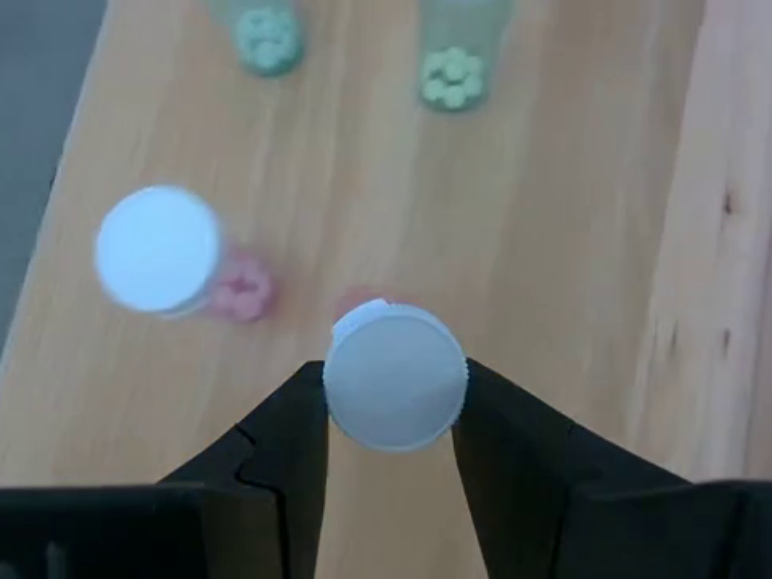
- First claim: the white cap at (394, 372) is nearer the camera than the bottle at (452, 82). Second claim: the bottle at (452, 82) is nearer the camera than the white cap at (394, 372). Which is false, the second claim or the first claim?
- The second claim
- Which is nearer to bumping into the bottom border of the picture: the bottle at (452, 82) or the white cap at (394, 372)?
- The white cap
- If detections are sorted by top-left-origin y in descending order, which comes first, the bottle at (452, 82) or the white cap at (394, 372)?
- The white cap
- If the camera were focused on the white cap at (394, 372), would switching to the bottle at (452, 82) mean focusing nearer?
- No
